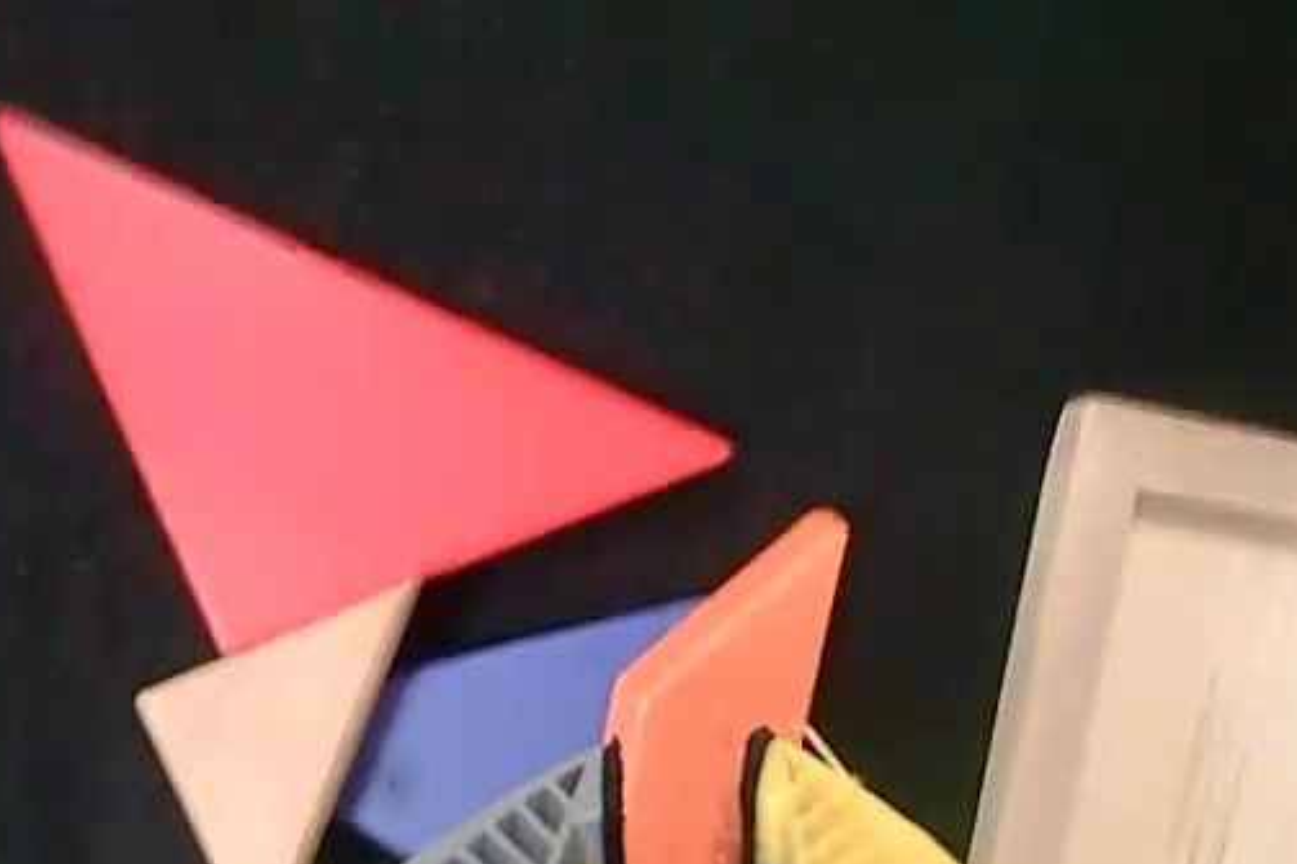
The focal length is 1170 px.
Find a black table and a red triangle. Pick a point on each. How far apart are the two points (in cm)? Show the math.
Black table: at (1226, 207), depth: about 15.5 cm
Red triangle: at (326, 413), depth: about 13.9 cm
Gap in the image plane: about 11.8 cm
Depth gap = 15.5 - 13.9 = 1.6 cm
Straight-line distance = sqrt(gap in the image plane^2 + depth gap^2) = sqrt(11.8^2 + 1.6^2) = 11.9 cm
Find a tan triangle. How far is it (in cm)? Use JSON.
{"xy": [274, 746], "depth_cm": 13.6}
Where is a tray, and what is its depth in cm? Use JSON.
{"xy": [1097, 514], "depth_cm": 15.5}
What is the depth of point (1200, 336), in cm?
15.7
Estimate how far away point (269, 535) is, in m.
0.140
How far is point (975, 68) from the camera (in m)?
0.151
